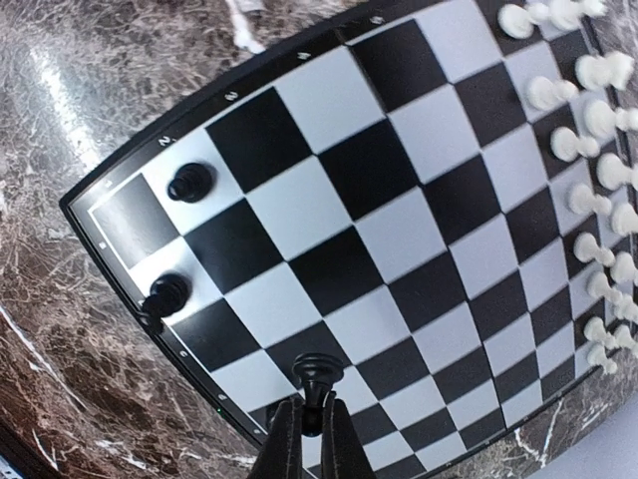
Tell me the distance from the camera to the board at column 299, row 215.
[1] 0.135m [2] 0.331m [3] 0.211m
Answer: [1]
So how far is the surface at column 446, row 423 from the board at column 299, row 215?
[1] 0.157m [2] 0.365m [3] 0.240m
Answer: [1]
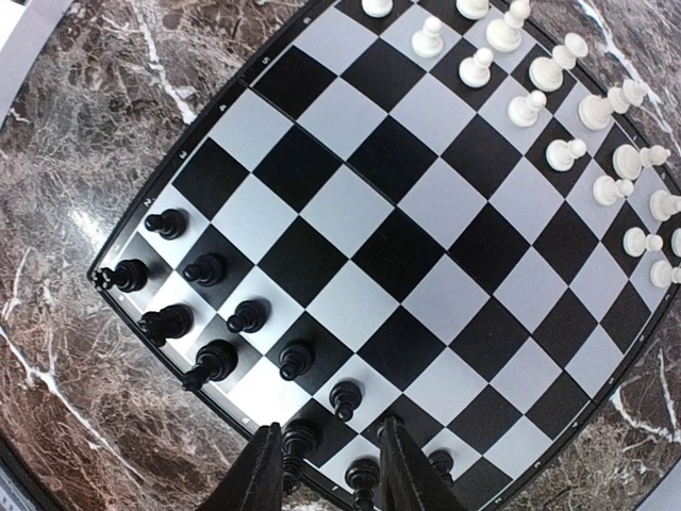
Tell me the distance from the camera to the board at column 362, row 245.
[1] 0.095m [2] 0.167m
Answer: [2]
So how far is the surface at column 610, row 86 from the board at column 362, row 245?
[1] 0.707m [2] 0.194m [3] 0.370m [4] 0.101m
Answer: [2]
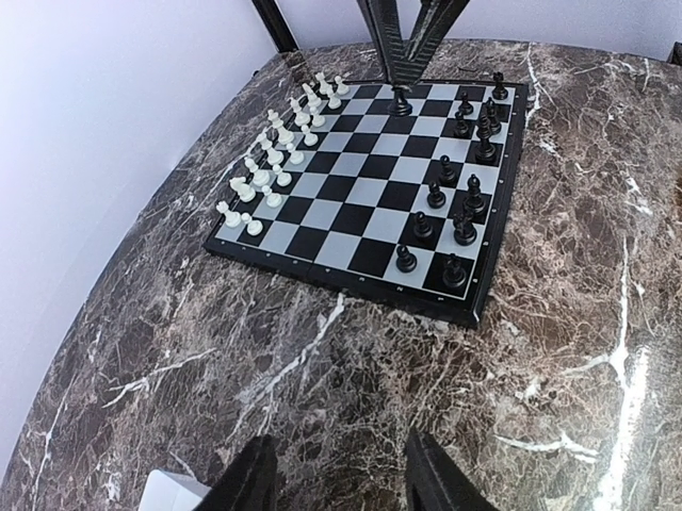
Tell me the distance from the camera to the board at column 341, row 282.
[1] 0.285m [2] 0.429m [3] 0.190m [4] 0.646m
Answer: [1]
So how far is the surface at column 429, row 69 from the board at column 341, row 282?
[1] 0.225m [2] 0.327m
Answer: [2]
